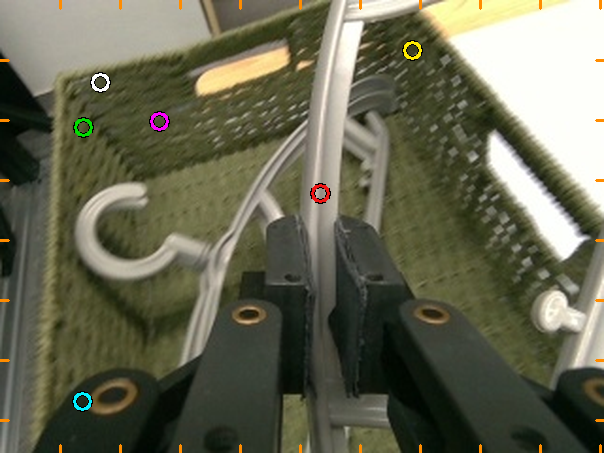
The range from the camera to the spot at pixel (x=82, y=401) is 5.5 centimetres.
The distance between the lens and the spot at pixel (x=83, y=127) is 29.1 centimetres.
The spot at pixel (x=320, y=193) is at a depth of 10.9 centimetres.
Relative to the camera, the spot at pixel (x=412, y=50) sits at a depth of 30.3 centimetres.
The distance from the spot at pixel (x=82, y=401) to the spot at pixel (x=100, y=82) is 29.8 centimetres.
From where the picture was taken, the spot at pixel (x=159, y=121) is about 33.3 centimetres away.
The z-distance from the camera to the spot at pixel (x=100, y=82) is 29.4 centimetres.
